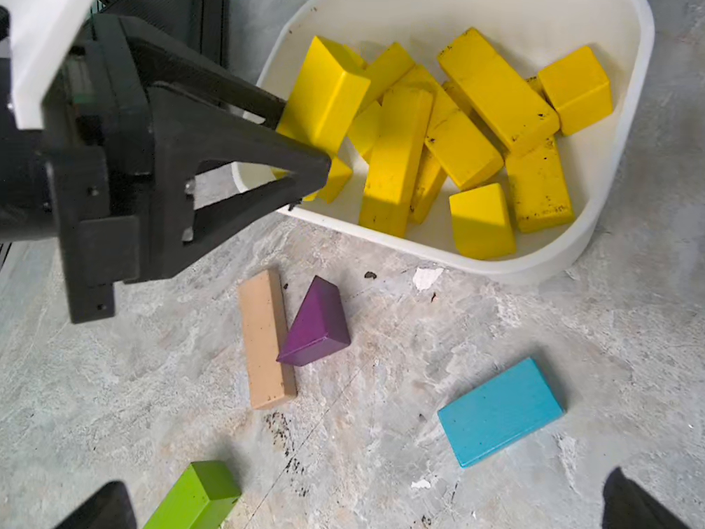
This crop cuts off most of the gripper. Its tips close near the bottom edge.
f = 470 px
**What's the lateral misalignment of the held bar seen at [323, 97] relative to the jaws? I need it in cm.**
left by 1.5 centimeters

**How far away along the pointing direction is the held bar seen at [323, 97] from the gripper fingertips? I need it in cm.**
13.4 centimeters

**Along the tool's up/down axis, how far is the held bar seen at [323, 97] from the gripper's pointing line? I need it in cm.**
up by 5.0 centimeters

